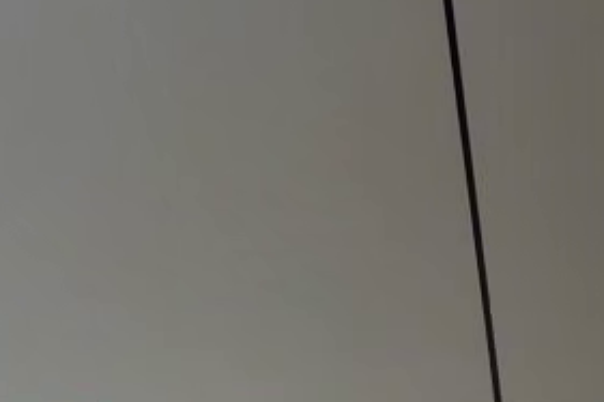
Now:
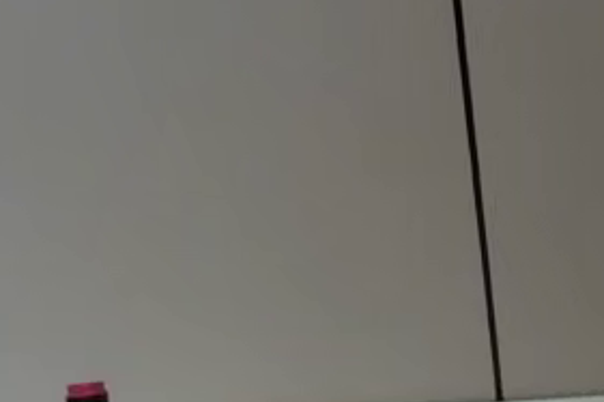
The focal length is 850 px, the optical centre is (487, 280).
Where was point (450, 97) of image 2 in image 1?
[443, 115]
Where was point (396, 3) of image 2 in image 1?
[387, 21]
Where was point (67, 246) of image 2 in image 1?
[60, 273]
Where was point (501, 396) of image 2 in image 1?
out of view
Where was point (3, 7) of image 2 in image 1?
out of view
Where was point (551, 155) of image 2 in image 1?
[546, 171]
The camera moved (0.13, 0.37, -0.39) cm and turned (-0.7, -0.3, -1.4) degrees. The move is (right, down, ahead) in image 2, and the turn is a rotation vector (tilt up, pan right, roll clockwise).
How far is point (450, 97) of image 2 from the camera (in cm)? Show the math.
In image 1: (443, 115)
Lens distortion: small
With the camera's turn undone = (443, 115) rotated by (0.7, 0.3, 1.4) degrees = (452, 103)
Parallax in y = 103 - 97 = 6 px, too small to triangulate
Depth ≈ 43.4 cm
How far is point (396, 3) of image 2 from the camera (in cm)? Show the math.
In image 1: (387, 21)
Lens distortion: small
With the camera's turn undone = (387, 21) rotated by (0.7, 0.3, 1.4) degrees = (398, 7)
Parallax in y = 7 - 3 = 4 px, too small to triangulate
Depth ≈ 41.1 cm
